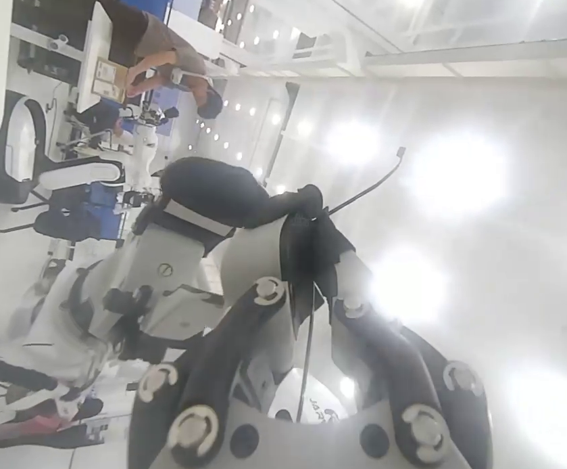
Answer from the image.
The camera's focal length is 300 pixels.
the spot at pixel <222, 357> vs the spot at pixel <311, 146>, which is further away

spot at pixel <311, 146>

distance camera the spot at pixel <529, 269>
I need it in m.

2.83

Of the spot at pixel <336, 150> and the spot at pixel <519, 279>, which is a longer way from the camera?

spot at pixel <336, 150>

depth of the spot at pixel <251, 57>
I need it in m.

6.81

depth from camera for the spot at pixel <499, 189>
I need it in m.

3.15

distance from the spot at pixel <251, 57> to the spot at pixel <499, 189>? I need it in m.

5.96

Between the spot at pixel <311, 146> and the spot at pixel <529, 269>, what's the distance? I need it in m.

4.23

